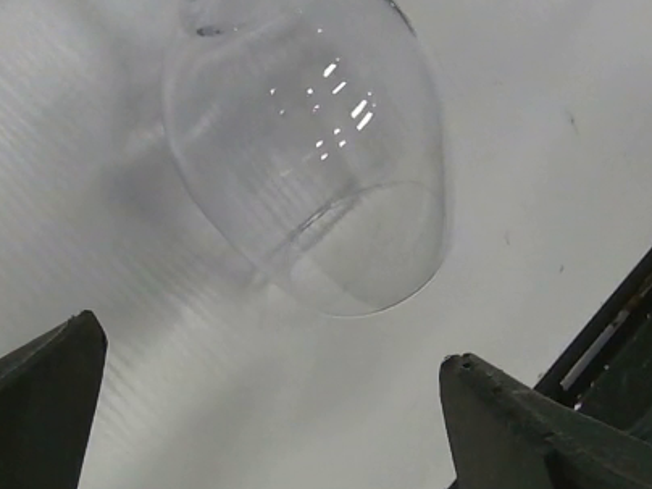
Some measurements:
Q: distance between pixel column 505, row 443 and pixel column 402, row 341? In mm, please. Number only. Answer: 161
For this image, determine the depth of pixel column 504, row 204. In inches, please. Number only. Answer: 11.1
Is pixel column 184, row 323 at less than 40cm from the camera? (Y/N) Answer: Y
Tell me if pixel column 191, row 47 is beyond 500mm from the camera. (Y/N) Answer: N
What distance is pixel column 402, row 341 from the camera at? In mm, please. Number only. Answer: 266
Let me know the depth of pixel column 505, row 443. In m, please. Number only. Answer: 0.105
